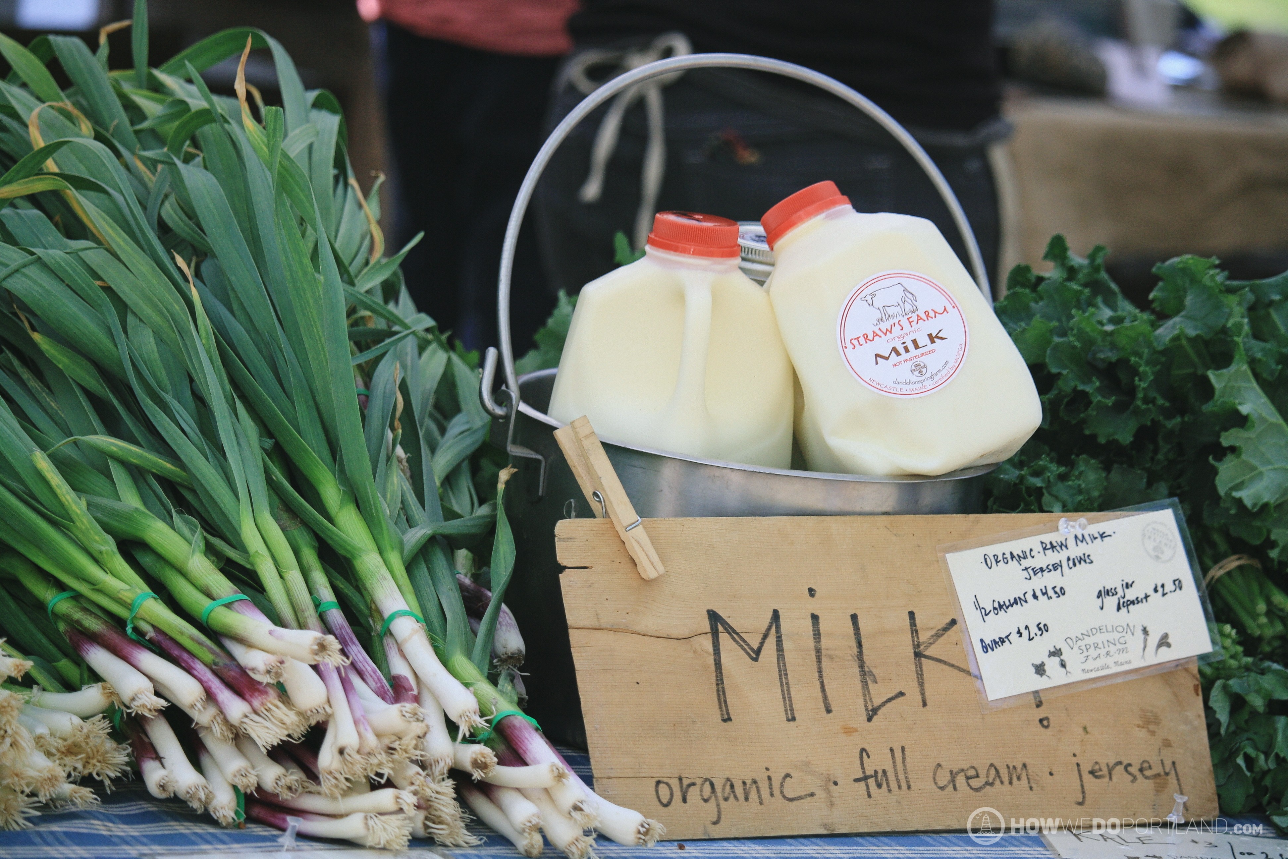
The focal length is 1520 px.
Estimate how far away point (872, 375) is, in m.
0.679
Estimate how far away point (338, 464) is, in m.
0.677
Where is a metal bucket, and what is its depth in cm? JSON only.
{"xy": [661, 466], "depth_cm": 66.9}
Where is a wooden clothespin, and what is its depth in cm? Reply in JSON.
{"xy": [607, 492], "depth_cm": 66.4}
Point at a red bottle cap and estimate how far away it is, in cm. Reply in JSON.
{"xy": [694, 233], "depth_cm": 68.5}
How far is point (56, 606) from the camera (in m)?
0.627
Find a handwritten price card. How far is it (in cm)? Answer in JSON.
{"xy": [1078, 603], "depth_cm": 71.8}
